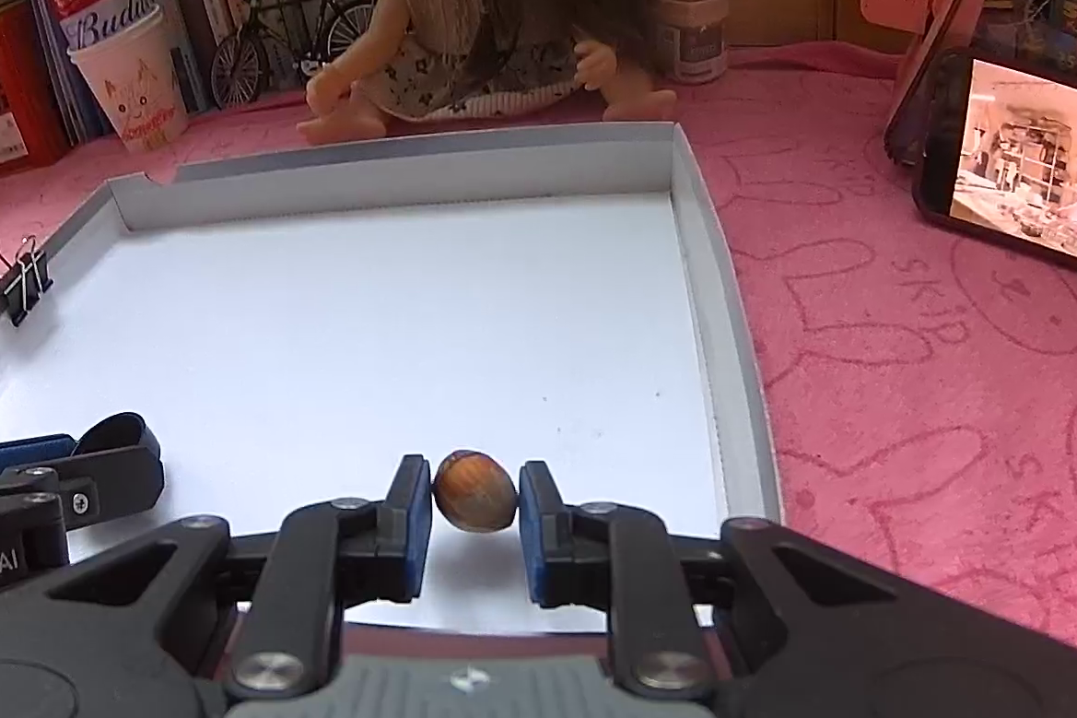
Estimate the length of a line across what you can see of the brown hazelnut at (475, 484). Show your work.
Physical size ≈ 1.8 cm
Opposite edges: (475, 451), (475, 533)
Size in pixels = 533 − 451 = 82 px
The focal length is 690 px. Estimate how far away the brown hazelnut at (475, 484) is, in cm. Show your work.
Distance = focal length × physical size ÷ size in pixels = 690 × 1.8 ÷ 82 = 15.1 cm
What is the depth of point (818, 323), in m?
0.224
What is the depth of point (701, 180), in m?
0.243
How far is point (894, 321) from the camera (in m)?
0.217
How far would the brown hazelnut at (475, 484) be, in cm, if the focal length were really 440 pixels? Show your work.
Distance = focal length × physical size ÷ size in pixels = 440 × 1.8 ÷ 82 = 9.7 cm
